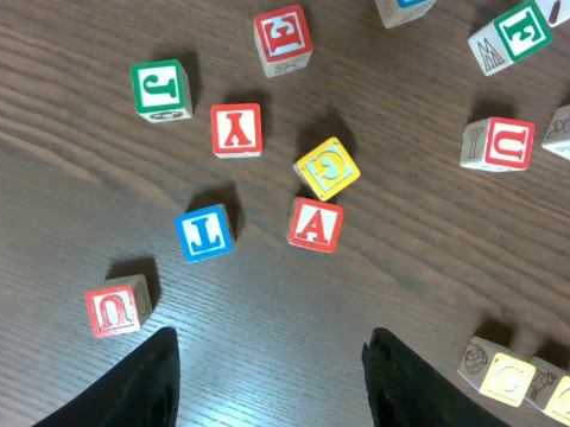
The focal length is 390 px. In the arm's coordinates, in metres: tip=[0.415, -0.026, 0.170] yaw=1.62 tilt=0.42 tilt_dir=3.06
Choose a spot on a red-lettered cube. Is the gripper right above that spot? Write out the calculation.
Red-lettered cube: at (236, 119)
Going straight down, the gripper lands at: (253, 252)
Error right in the image ≈ -0.011 m
Error up in the image ≈ 0.086 m
Image right, in the arm's axes = (cos(yaw), sin(yaw)) = (cos(1.62), sin(1.62)) = (-0.049, 0.999)
Image up, in the arm's axes = (-sin(yaw), cos(yaw)) = (-0.999, -0.049)
Move = error right · image right + error up · image up = -0.011 · (-0.049, 0.999) + 0.086 · (-0.999, -0.049) = (-0.085, -0.015) m
Goal = tip + move = (0.415, -0.026) + (-0.085, -0.015) = (0.330, -0.041) m
Length of the move = √((-0.085)² + (-0.015)²) = 0.086 m
Lined up (within 0.02 m)? 0.086 ≥ 0.02, so no
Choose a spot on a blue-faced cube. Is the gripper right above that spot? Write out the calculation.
Blue-faced cube: at (204, 233)
Going straight down, the gripper lands at: (253, 252)
Error right in the image ≈ -0.030 m
Error up in the image ≈ 0.016 m
Image right, in the arm's axes = (cos(yaw), sin(yaw)) = (cos(1.62), sin(1.62)) = (-0.049, 0.999)
Image up, in the arm's axes = (-sin(yaw), cos(yaw)) = (-0.999, -0.049)
Move = error right · image right + error up · image up = -0.030 · (-0.049, 0.999) + 0.016 · (-0.999, -0.049) = (-0.015, -0.031) m
Goal = tip + move = (0.415, -0.026) + (-0.015, -0.031) = (0.400, -0.057) m
Length of the move = √((-0.015)² + (-0.031)²) = 0.034 m
Lined up (within 0.02 m)? 0.034 ≥ 0.02, so no
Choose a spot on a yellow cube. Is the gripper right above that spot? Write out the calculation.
Yellow cube: at (327, 170)
Going straight down, the gripper lands at: (253, 252)
Error right in the image ≈ 0.045 m
Error up in the image ≈ 0.056 m
Image right, in the arm's axes = (cos(yaw), sin(yaw)) = (cos(1.62), sin(1.62)) = (-0.049, 0.999)
Image up, in the arm's axes = (-sin(yaw), cos(yaw)) = (-0.999, -0.049)
Move = error right · image right + error up · image up = 0.045 · (-0.049, 0.999) + 0.056 · (-0.999, -0.049) = (-0.058, 0.042) m
Goal = tip + move = (0.415, -0.026) + (-0.058, 0.042) = (0.357, 0.016) m
Length of the move = √((-0.058)² + 0.042²) = 0.072 m
Lined up (within 0.02 m)? 0.072 ≥ 0.02, so no
